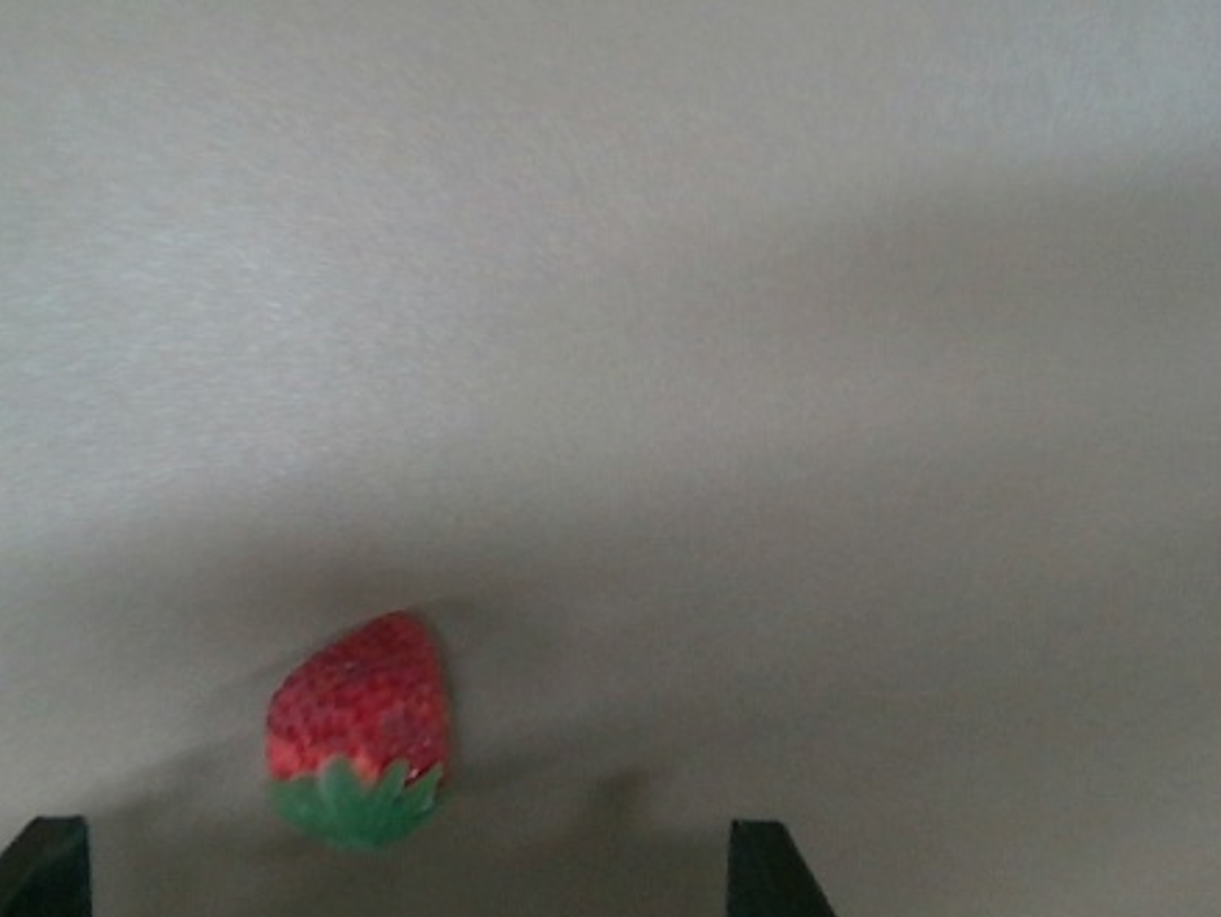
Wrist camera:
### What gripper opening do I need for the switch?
Not in this picture.

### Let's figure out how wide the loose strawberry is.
About 0.031 m.

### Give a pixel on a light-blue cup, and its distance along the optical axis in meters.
Not found.

